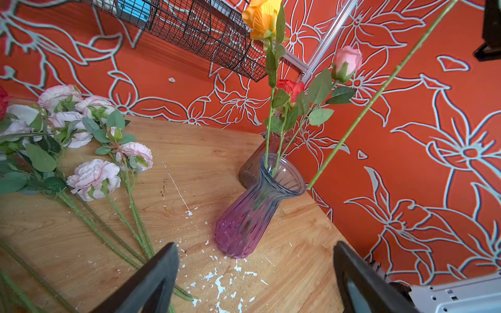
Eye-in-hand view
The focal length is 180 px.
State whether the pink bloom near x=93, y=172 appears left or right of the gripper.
Easy: left.
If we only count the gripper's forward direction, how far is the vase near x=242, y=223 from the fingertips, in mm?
189 mm from the fingertips.
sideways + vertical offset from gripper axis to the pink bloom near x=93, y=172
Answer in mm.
It's 286 mm left and 84 mm down.
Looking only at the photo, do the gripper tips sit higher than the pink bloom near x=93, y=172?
No.
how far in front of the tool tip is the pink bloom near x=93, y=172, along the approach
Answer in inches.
Around 7.9 in to go.
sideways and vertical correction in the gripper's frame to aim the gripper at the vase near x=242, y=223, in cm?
Go 2.1 cm left and 18.9 cm down.
